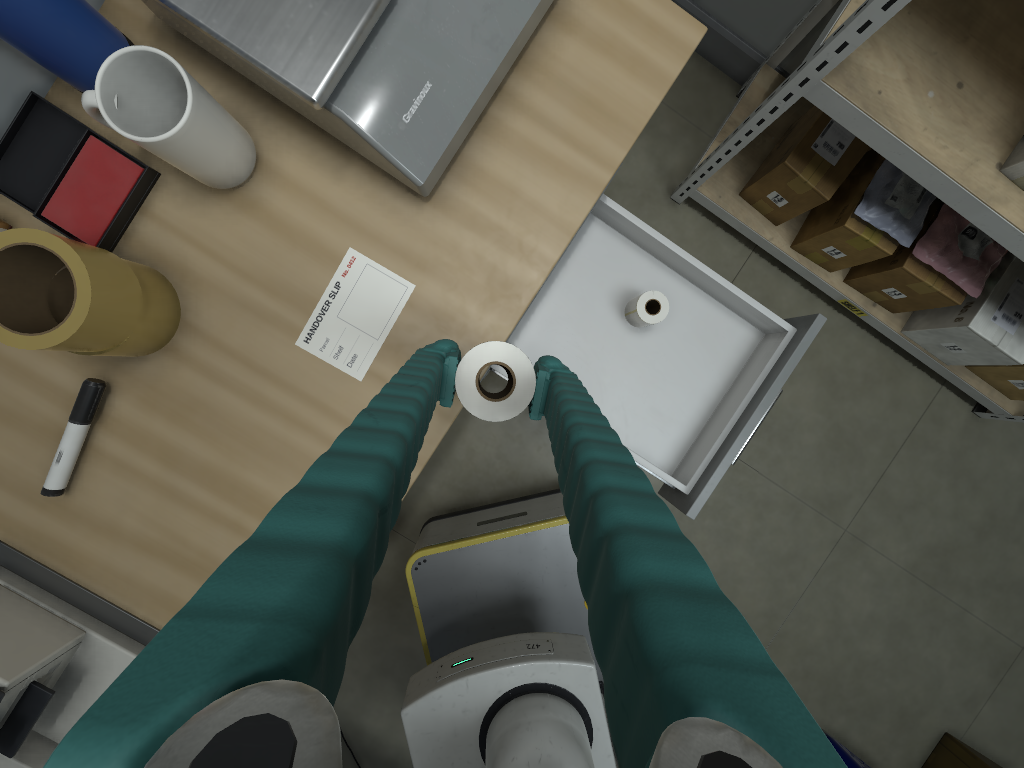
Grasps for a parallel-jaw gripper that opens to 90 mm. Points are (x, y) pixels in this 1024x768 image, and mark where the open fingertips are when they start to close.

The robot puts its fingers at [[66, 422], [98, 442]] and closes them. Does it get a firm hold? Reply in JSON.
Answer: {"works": true}

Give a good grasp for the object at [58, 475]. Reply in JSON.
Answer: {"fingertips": [[67, 404], [112, 423]]}

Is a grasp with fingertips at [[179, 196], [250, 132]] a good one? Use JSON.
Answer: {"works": false, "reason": "slips"}

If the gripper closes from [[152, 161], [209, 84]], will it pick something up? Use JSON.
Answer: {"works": true}

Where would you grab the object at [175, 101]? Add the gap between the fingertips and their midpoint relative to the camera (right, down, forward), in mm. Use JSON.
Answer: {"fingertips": [[144, 155], [202, 78]], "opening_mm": 90, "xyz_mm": [-315, -248, 352]}

